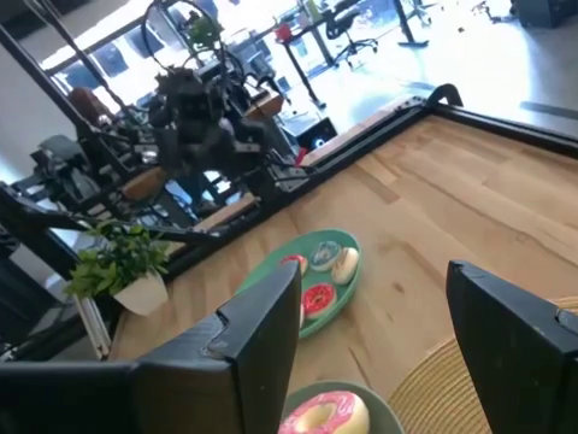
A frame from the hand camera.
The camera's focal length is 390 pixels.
quick one: wrist camera frame, up or down for the fingers to point at the white donut at (335, 414)
Down.
Is the white donut at (335, 414) located at the right of the gripper, in this picture? Answer yes or no.
No.
Approach-axis distance from fingertips to the white donut at (335, 414), please. (in cm) Roughly is fine.
14 centimetres.
